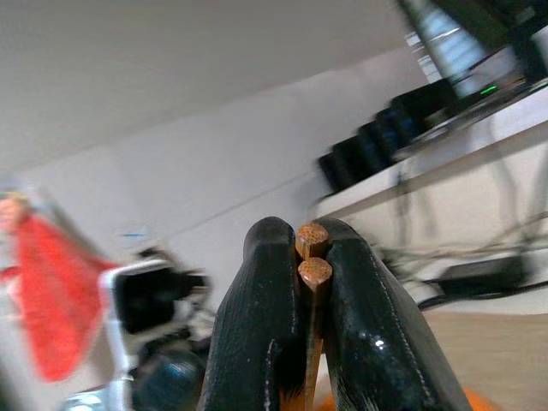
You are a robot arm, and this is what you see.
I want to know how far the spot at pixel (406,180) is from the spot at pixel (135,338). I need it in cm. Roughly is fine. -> 54 centimetres
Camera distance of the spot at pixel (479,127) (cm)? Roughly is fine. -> 47 centimetres
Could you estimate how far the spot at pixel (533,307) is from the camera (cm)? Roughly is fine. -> 44 centimetres
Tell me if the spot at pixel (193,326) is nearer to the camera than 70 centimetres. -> Yes
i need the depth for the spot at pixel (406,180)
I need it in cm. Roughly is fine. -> 64 centimetres
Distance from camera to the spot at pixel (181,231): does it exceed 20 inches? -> Yes
